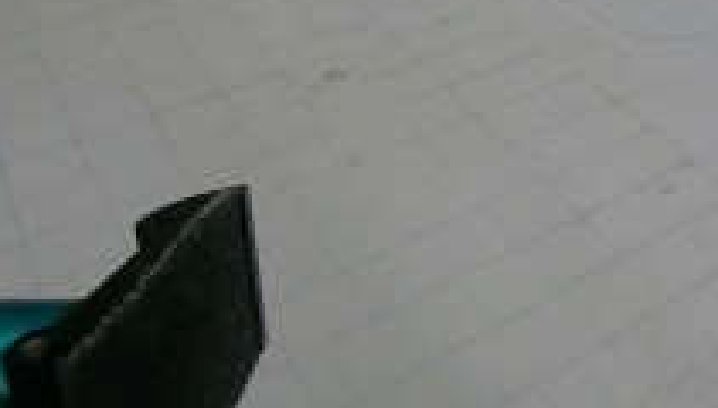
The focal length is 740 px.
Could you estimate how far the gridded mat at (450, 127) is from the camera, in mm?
256 mm.

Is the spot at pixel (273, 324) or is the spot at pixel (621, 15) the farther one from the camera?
The spot at pixel (621, 15).

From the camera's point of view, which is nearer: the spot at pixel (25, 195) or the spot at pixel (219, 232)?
The spot at pixel (219, 232).

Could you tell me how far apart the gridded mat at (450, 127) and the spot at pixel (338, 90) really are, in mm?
46 mm.

